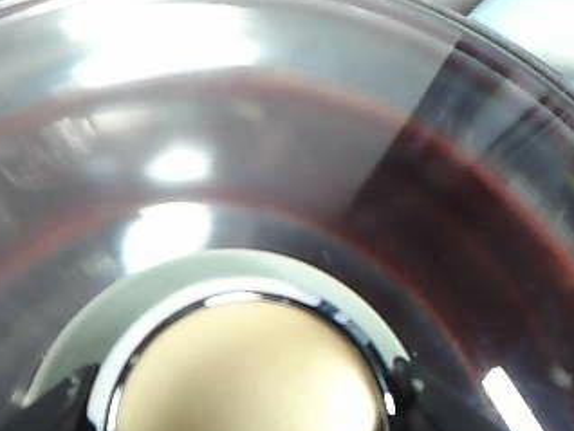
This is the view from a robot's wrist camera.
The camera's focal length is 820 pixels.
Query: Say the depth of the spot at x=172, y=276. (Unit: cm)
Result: That's 13.4 cm.
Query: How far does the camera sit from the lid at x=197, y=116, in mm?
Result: 193 mm from the camera.
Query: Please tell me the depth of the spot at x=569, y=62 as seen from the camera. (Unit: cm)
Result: Somewhere near 38.8 cm.
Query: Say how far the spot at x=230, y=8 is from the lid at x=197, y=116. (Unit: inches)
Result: approx 1.0 in
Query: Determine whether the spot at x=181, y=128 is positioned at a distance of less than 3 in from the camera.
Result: no
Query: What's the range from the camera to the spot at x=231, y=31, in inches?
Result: Estimated at 7.5 in.
